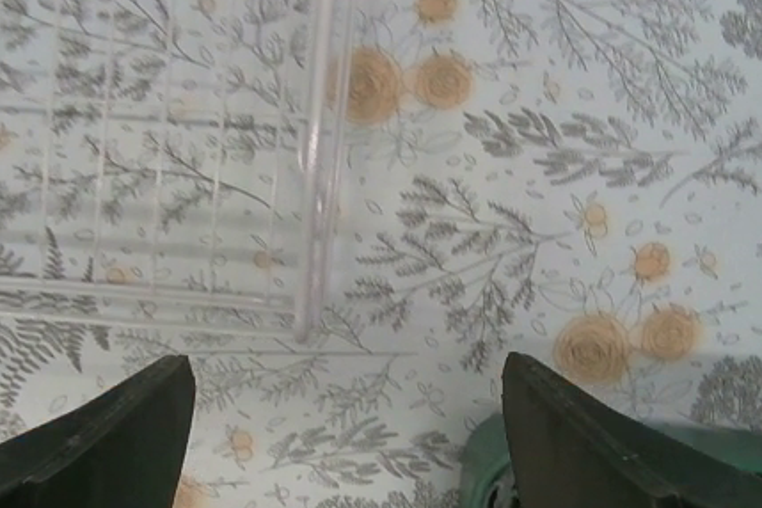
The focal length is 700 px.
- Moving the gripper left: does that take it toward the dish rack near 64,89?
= Yes
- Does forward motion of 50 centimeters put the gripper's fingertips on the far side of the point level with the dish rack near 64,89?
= Yes
